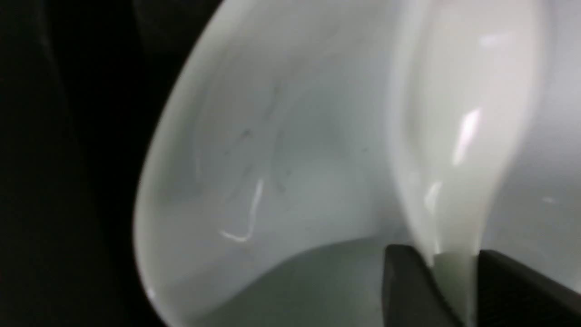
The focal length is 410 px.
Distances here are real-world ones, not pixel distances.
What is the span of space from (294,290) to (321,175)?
38 mm

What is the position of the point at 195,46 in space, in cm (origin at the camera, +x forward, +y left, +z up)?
(9.8, 2.3, 2.9)

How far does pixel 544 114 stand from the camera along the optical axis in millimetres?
140

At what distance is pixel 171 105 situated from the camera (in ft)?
0.326

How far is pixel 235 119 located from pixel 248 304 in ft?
0.188

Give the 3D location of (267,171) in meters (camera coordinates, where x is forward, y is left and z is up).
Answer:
(0.117, 0.007, -0.001)

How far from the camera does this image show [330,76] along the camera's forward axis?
0.114 metres

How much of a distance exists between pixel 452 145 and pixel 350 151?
38mm

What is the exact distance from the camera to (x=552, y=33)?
0.432 feet

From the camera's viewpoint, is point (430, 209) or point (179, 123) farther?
point (430, 209)

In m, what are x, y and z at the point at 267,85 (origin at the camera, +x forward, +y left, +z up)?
(0.109, 0.007, 0.022)

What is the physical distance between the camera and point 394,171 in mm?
129

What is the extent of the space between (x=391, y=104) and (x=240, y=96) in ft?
0.152

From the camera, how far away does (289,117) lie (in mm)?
114

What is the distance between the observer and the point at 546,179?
14.6 centimetres

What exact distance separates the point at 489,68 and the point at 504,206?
4.9 cm

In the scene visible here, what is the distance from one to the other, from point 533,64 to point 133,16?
0.401 feet

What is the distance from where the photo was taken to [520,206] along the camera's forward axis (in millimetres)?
147

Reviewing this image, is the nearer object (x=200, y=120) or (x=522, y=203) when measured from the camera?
(x=200, y=120)

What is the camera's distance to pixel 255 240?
0.396ft
